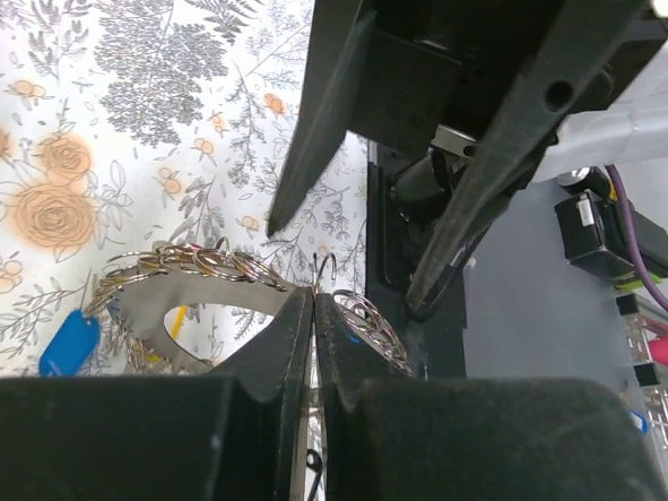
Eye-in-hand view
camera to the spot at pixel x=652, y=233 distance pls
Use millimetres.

677 mm

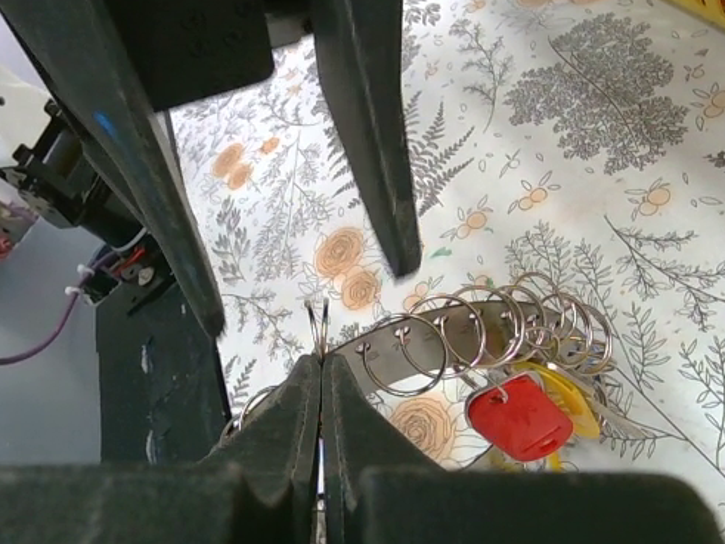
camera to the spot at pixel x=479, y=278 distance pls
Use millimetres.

320 mm

